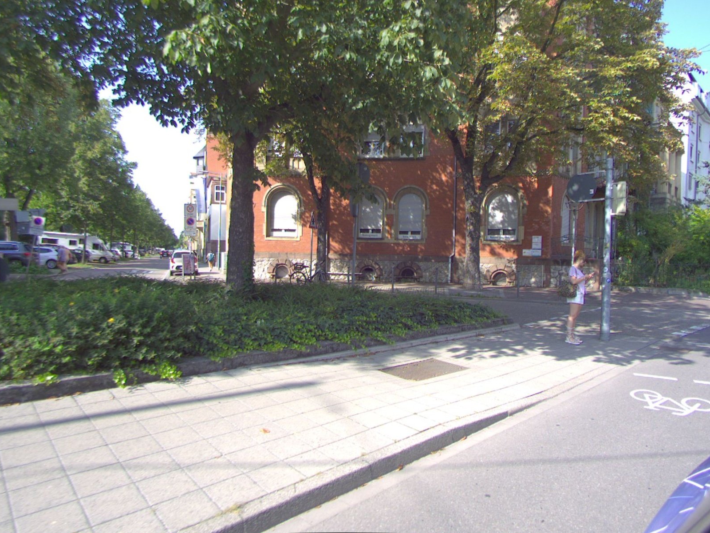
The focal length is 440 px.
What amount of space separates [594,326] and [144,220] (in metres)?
78.3

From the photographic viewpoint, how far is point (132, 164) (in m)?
49.0

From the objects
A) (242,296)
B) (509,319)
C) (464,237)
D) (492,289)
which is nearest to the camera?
(242,296)

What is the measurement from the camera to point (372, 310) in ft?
24.2

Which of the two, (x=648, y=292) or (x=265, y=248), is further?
(x=265, y=248)

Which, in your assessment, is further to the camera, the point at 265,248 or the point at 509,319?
the point at 265,248

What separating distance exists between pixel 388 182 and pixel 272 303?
15.5m

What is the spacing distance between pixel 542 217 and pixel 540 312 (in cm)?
968

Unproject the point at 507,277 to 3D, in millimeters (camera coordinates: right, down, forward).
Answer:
(7316, 517, 21362)

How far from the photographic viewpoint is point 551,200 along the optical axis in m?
20.5

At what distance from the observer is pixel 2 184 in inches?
1397

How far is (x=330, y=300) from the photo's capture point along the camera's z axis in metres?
7.54

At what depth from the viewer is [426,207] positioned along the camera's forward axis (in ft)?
72.8

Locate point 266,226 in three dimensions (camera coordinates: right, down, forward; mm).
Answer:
(-4562, -1957, 22409)

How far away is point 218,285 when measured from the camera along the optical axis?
8.90 metres

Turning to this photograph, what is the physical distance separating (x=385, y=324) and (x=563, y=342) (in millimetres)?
3519

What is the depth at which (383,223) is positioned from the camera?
74.3ft

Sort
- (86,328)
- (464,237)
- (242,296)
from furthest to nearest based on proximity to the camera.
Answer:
1. (464,237)
2. (242,296)
3. (86,328)

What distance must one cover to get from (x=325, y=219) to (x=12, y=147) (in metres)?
29.7

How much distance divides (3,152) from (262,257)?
25229mm

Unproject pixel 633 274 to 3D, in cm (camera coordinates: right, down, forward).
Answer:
(1257, 33, 2018)

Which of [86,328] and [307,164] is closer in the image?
[86,328]

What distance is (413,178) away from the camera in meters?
22.2
